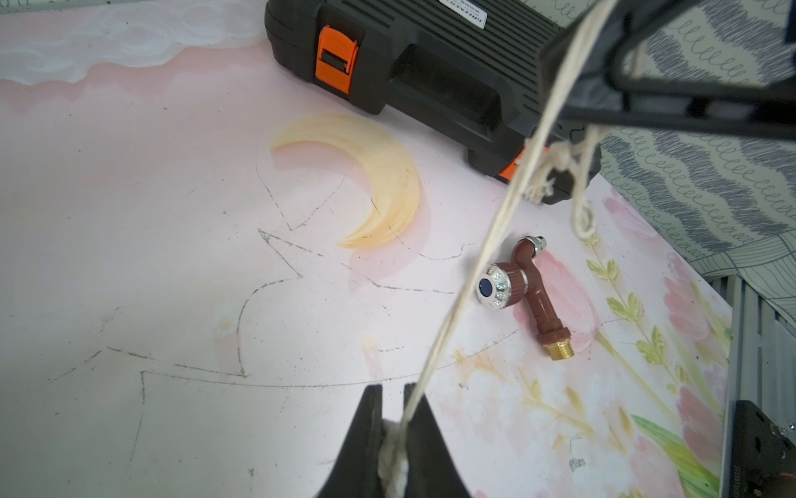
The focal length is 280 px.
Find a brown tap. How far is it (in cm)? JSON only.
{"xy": [512, 282], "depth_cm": 23.9}
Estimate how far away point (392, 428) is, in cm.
7.9
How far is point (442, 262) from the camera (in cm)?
27.1
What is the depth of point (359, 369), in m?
0.209
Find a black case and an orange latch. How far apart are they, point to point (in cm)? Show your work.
Black case: pixel (454, 73), depth ≈ 29.2 cm
Orange latch: pixel (338, 49), depth ≈ 26.0 cm
Offset across the image ≈ 11.5 cm
Depth offset = 29.2 - 26.0 = 3.2 cm
Total distance = sqrt(offset across the image^2 + depth offset^2) = sqrt(11.5^2 + 3.2^2) = 11.9 cm
